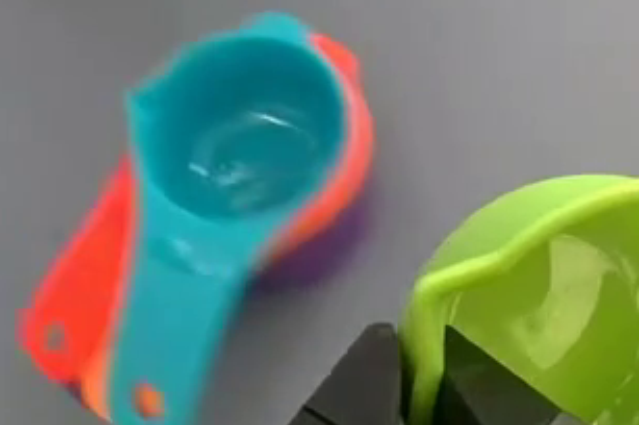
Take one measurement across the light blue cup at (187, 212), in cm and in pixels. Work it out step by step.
Real span ~ 12.1 cm
Edges: (115, 344), (294, 19)
Span in pixels = sqrt((294 - 115)**2 + (344 - 19)**2) = 371 px
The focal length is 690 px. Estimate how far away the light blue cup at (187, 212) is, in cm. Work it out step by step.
Depth = focal length * real span / span in pixels = 690 * 12.1 / 371 = 22.5 cm
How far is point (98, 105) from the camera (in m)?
0.307
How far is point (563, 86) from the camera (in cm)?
27.6
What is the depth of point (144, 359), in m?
0.198
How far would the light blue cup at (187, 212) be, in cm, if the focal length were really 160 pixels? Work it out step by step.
Depth = focal length * real span / span in pixels = 160 * 12.1 / 371 = 5.2 cm
